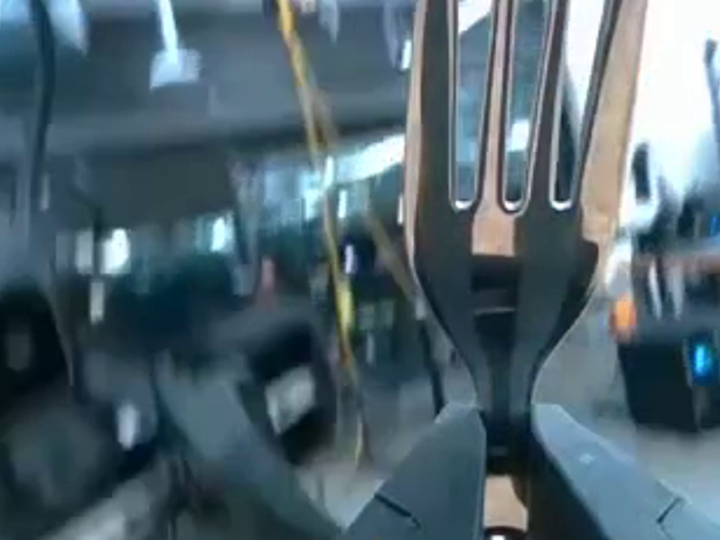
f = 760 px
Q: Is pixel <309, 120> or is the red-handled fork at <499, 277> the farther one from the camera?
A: Looks like pixel <309, 120>.
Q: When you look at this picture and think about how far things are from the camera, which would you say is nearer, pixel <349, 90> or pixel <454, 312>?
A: Pixel <454, 312> is in front.
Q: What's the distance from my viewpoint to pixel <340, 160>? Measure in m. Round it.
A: Somewhere near 4.6 meters.
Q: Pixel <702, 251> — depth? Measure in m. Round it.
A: I'd estimate 3.5 meters.
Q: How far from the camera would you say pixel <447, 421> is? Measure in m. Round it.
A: Depth: 0.1 meters.
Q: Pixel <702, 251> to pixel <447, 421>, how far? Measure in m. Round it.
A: Just about 3.7 meters.
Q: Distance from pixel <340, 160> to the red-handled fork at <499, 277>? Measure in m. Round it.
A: ~4.6 meters
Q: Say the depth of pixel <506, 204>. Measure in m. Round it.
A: That's 0.1 meters.
